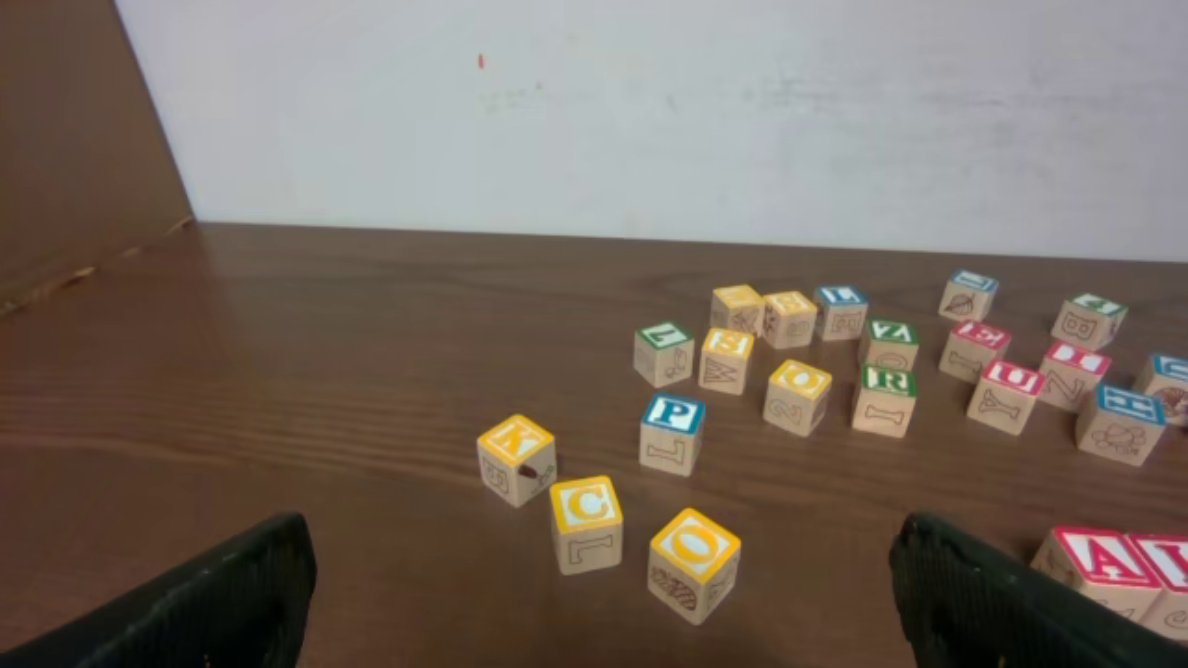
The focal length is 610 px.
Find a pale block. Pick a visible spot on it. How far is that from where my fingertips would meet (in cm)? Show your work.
Where the fingertips would meet: at (592, 547), depth ≈ 9.5 cm
Pale block: at (587, 513), depth ≈ 27.4 cm
Forward = object depth − fingertip depth = 27.4 − 9.5 = 17.9 cm
Right of the fingertips ≈ -0.4 cm
Down from the fingertips ≈ 4.8 cm
Total distance = √(forward² + right² + down²) = √(17.9² + (-0.4)² + 4.8²) = 18.5 cm
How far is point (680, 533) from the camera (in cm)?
26.4
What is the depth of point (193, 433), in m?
0.368
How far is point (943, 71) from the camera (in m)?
0.509
